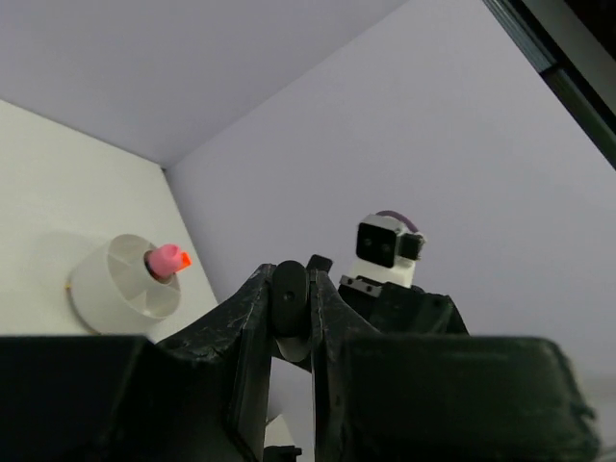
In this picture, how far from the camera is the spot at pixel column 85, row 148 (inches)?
~30.0 inches
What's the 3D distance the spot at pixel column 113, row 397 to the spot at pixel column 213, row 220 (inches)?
~38.8 inches
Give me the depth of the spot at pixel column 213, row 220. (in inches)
~38.9 inches
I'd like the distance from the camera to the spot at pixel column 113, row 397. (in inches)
~1.3 inches
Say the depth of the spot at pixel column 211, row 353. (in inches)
~2.6 inches
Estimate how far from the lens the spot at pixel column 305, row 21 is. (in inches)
~31.7 inches
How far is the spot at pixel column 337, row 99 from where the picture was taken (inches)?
~36.2 inches
